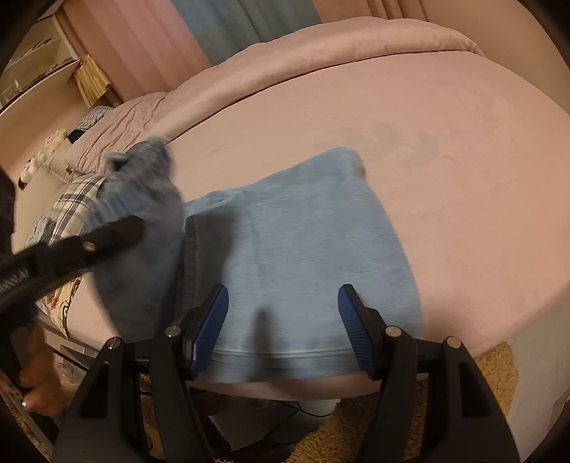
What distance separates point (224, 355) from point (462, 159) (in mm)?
284

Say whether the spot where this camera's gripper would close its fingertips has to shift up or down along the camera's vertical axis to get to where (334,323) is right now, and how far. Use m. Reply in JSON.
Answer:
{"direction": "down", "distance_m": 0.023}

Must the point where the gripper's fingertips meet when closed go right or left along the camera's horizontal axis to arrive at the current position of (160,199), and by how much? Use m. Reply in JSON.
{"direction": "left", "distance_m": 0.082}

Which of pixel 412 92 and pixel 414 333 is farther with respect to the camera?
pixel 412 92

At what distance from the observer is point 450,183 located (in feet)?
0.498

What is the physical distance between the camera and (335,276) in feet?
0.504

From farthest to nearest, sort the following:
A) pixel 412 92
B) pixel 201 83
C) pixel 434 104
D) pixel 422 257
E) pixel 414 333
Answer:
pixel 201 83 → pixel 412 92 → pixel 434 104 → pixel 422 257 → pixel 414 333

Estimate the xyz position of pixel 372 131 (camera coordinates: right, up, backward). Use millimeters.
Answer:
(108, 127, -235)

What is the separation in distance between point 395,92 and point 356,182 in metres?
0.250

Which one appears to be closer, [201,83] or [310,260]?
[310,260]

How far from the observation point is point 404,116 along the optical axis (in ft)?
0.753

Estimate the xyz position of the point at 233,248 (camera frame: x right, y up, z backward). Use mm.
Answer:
(-48, -14, -198)

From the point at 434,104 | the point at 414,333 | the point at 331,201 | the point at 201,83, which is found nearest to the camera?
the point at 414,333

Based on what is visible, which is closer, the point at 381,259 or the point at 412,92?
the point at 381,259

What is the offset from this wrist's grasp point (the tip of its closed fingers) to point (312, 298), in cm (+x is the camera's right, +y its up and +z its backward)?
(1.8, -1.0, -2.2)

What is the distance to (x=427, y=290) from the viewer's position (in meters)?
0.119

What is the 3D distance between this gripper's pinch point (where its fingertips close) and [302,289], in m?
0.032

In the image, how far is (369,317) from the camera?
0.273 ft

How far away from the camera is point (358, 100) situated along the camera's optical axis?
299 millimetres

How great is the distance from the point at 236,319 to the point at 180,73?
162.3 centimetres

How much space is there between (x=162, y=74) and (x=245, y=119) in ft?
4.296

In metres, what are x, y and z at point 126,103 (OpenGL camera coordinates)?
(-0.997, 0.817, -0.916)

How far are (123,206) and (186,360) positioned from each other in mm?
89

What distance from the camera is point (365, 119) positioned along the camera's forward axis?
0.258m

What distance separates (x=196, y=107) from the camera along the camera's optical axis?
0.578m

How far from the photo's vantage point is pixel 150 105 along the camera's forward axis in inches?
37.25

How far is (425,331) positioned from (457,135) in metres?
0.218
